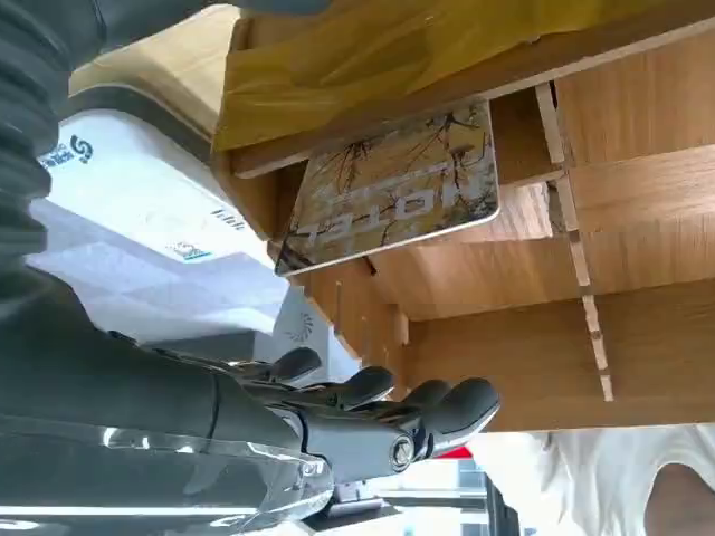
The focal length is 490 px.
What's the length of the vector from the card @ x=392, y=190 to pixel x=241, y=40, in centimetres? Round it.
Looks like 10cm.
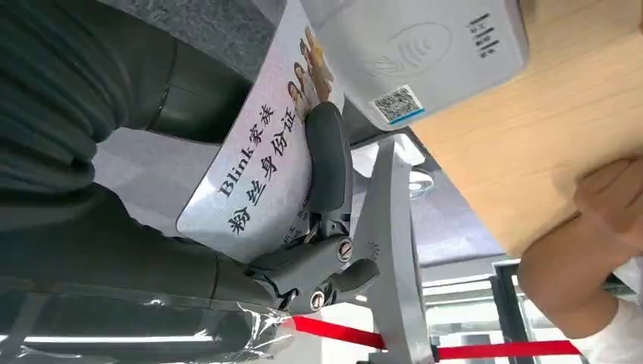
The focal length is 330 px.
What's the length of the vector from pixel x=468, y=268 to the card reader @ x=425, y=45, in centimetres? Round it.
Looks like 346cm.
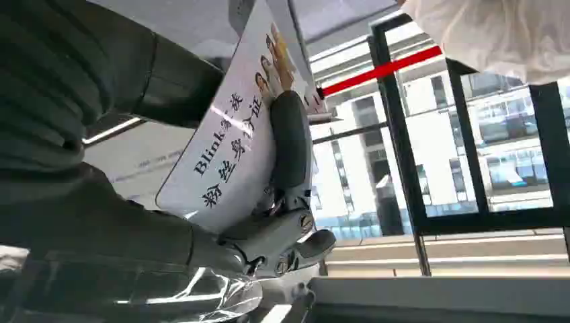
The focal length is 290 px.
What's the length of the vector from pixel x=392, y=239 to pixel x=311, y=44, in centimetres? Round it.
Looks like 254cm.
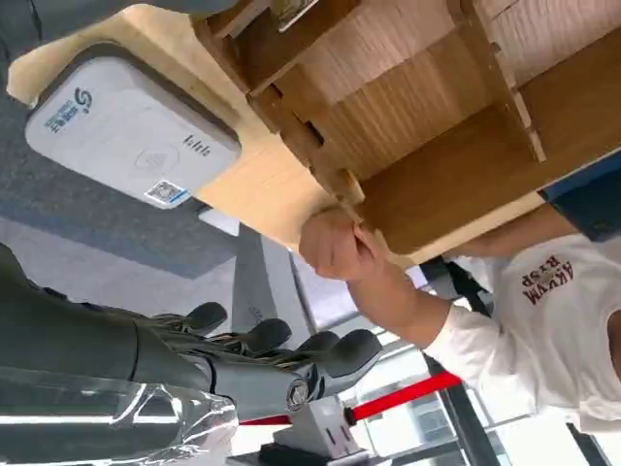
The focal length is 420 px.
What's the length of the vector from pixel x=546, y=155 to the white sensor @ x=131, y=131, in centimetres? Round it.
Looks like 25cm.
